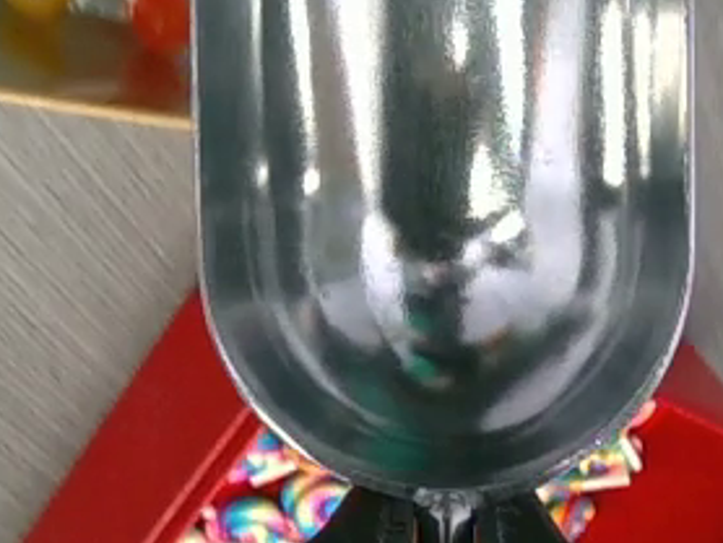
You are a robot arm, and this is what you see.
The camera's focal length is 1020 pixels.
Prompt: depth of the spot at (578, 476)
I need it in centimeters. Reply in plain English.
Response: It's about 34.8 cm away.

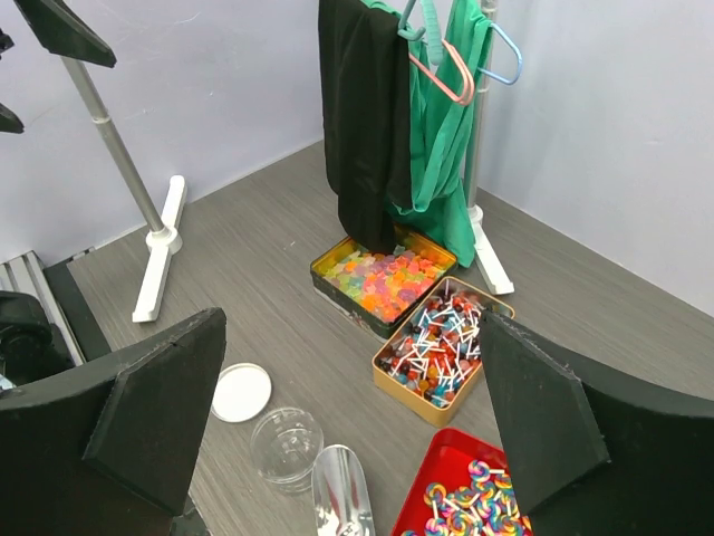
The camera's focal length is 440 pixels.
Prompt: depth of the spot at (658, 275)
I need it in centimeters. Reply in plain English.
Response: It's about 67.0 cm away.

